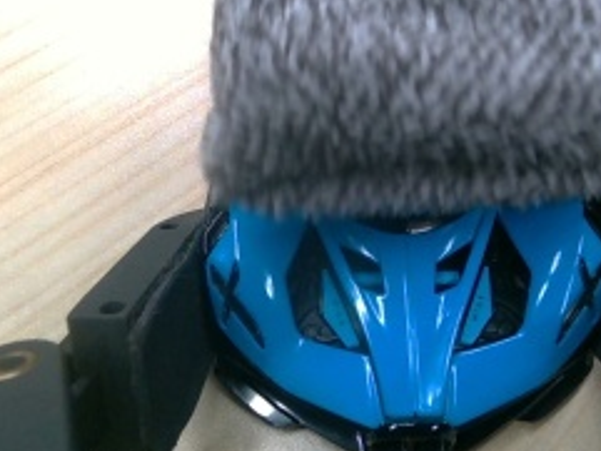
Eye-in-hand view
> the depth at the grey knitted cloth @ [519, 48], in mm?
59
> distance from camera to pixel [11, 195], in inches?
4.9
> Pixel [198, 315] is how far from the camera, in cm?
8.1
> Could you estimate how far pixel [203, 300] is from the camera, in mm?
82
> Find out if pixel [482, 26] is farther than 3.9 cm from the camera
Yes.
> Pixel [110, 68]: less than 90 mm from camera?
No.
